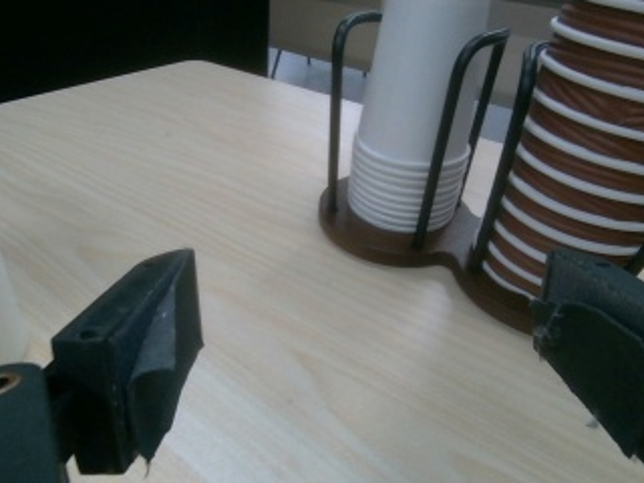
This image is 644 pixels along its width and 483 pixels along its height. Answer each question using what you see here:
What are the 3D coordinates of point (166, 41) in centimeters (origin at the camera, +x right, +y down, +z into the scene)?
(-48.4, -62.2, 135.9)

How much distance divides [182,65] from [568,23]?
53.6cm

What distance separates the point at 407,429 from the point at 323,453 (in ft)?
0.124

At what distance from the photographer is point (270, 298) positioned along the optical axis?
246 mm

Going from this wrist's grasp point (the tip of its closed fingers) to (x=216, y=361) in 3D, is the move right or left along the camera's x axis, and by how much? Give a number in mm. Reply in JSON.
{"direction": "left", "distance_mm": 61}

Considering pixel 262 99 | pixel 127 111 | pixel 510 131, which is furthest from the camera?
pixel 262 99

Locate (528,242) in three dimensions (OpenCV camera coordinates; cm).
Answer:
(10.4, 0.1, 21.9)

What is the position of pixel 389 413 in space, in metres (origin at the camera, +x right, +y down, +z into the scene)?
(0.030, 0.076, 0.191)

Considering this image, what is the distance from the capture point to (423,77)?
23.1 centimetres

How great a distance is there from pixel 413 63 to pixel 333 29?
1.561 meters

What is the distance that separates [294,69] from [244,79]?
205.3 cm

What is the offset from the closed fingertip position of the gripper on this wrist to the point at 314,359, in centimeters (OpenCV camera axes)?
(-1.4, 5.1, 10.1)

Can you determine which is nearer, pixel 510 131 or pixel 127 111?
pixel 510 131

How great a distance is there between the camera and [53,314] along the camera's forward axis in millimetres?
229

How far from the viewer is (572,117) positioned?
0.183 meters

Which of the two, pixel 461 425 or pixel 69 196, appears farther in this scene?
pixel 69 196

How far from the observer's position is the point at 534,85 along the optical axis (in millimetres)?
193

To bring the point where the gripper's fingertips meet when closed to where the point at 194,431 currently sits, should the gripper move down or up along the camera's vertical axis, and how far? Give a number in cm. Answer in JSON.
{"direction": "down", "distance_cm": 7.2}

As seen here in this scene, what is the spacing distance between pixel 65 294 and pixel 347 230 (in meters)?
0.167

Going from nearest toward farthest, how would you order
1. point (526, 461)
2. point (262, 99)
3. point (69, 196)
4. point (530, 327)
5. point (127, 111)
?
point (526, 461), point (530, 327), point (69, 196), point (127, 111), point (262, 99)

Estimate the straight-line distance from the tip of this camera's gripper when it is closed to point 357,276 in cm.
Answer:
15.4

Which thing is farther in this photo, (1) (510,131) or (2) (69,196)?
(2) (69,196)

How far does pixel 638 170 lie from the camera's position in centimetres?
17.7

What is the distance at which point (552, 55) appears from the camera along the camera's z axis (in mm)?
194

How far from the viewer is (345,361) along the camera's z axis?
214mm

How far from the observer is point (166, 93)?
510 mm
